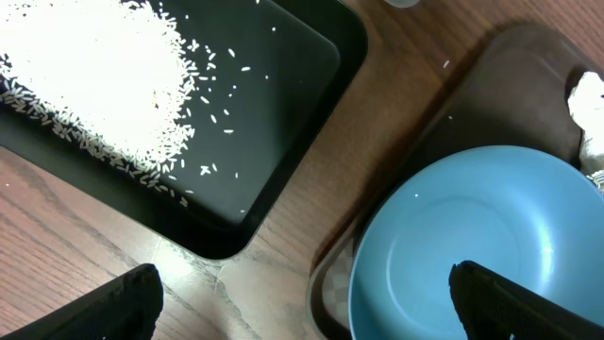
Query: Does the spot at (75,79) sit beyond the 47 cm mark from the camera?
Result: No.
Query: Depth order question: does the spot at (579,51) come after the spot at (95,14) going away from the camera?
Result: Yes.
Query: Estimate depth: the spot at (40,205). [cm] A rough figure will do.
Result: Around 23 cm.
Query: Range to the spot at (306,118)? [cm] A rough figure will do.
Result: Around 23 cm.
Query: Has the spot at (374,204) got more than 34 cm of space between it and the camera?
Result: No.
